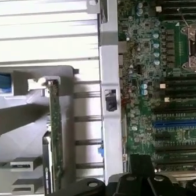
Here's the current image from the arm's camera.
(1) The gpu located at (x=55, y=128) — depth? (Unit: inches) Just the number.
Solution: 12.7
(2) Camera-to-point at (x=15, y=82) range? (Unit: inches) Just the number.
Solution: 14.0
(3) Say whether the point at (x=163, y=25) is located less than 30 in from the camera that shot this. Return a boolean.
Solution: True
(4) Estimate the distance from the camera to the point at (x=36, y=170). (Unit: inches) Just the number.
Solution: 15.2
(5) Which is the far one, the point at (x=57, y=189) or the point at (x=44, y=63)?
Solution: point at (x=44, y=63)
